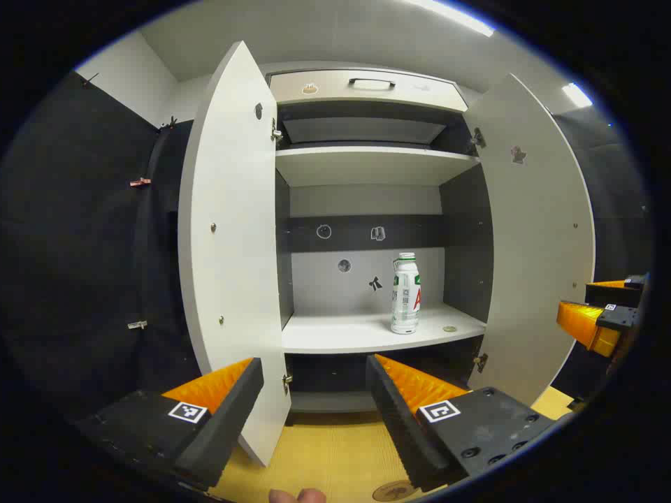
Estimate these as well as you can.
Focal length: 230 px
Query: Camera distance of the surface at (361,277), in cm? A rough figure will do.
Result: That's 70 centimetres.
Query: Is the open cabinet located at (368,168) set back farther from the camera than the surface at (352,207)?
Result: No.
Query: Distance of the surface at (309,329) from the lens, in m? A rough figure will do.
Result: That's 0.53 metres.
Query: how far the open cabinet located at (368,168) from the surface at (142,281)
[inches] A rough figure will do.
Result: Approximately 39 inches.
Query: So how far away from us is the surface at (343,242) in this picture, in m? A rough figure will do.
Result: I'd say 0.69 metres.
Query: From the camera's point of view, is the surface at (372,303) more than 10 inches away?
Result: Yes.
